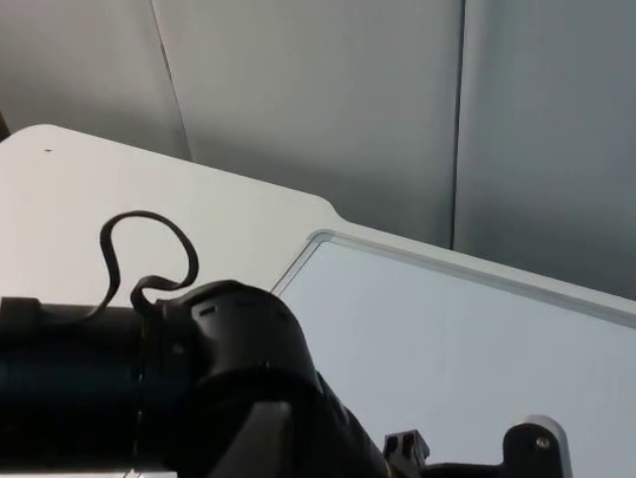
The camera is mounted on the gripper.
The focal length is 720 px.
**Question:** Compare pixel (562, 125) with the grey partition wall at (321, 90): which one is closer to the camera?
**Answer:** pixel (562, 125)

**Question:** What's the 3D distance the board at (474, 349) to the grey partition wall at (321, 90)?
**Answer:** 34.7 cm

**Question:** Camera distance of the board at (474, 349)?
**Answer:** 64.9 cm

